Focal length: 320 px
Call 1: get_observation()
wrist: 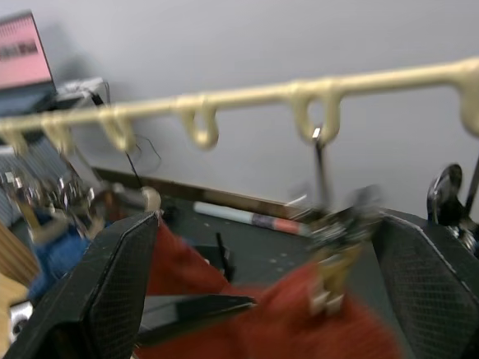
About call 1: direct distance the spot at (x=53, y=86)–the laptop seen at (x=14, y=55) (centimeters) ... 18
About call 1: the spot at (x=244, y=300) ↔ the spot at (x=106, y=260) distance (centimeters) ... 8
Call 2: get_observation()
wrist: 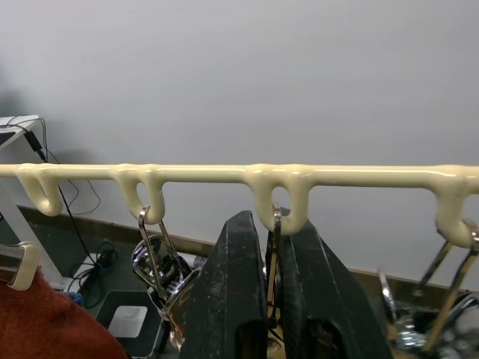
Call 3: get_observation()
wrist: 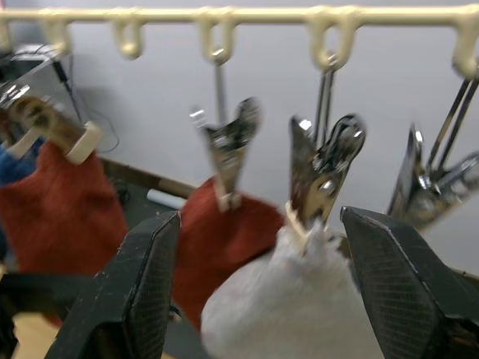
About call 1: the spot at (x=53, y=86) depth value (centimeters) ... 105
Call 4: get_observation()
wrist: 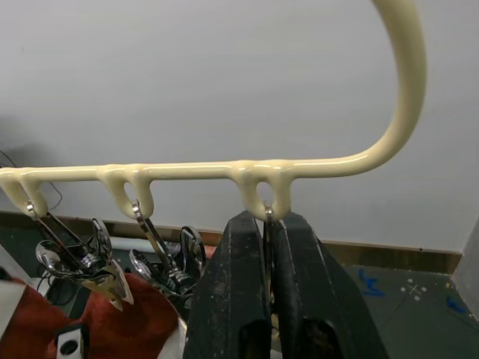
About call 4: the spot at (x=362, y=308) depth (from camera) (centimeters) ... 6
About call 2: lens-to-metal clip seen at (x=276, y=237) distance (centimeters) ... 8
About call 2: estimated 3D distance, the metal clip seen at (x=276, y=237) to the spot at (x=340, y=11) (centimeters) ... 71
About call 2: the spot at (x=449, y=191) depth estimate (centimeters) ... 7
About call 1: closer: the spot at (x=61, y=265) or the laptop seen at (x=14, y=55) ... spot at (x=61, y=265)
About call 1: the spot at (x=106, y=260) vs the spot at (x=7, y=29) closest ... spot at (x=106, y=260)
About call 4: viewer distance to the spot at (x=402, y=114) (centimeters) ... 7
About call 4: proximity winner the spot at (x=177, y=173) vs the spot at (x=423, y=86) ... spot at (x=423, y=86)
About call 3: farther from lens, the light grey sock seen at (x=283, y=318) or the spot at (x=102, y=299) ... light grey sock seen at (x=283, y=318)
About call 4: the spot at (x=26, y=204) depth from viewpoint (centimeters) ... 11
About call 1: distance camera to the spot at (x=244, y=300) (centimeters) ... 13
